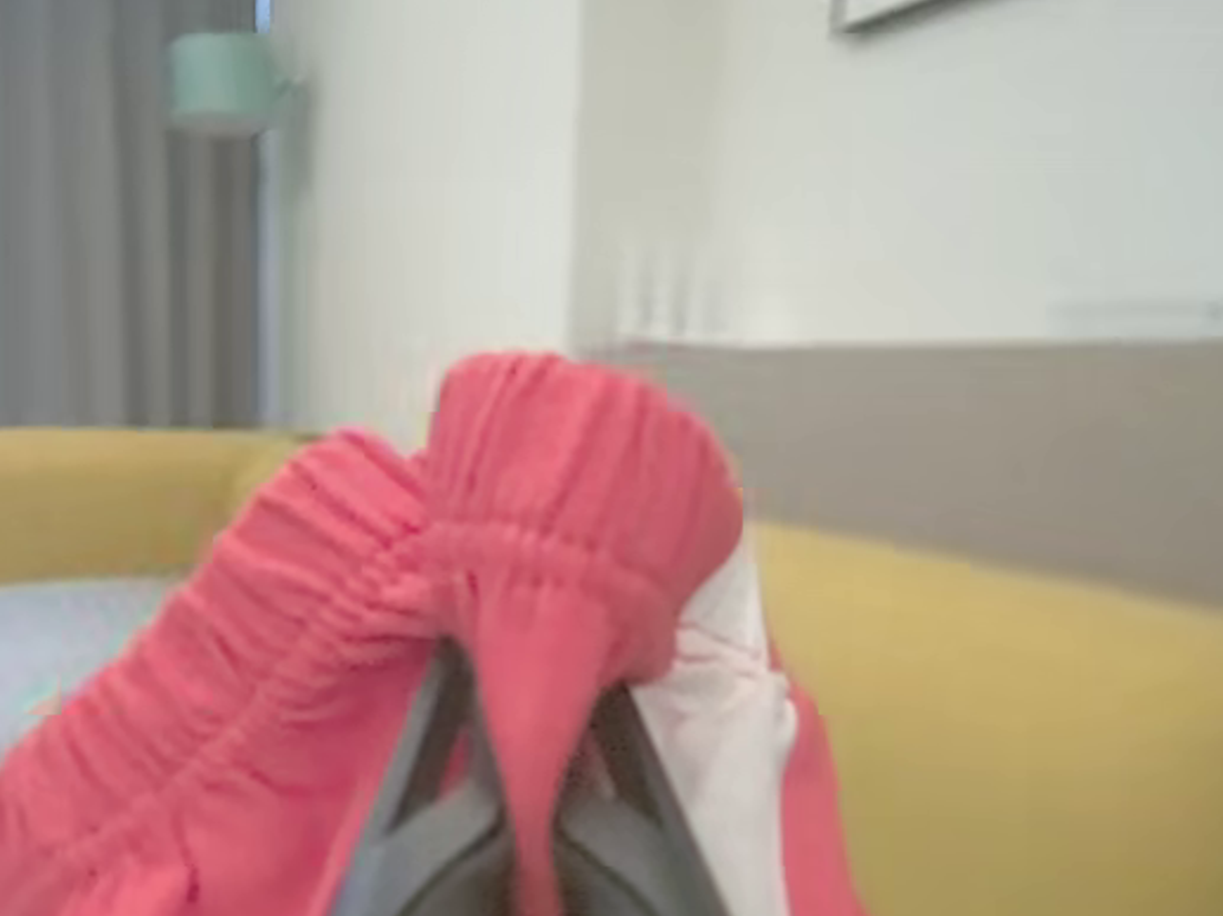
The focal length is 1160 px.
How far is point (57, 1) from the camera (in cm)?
322.5
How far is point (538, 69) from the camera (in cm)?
197.5
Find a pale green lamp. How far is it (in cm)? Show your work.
Pixel: (225, 84)
Edges: (169, 85), (289, 85)
Size in pixels = 289 - 169 = 120 px
Physical size ≈ 30.4 cm
Depth = focal length * physical size / size in pixels = 1160 * 30.4 / 120 = 293.9 cm
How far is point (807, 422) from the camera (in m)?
1.424
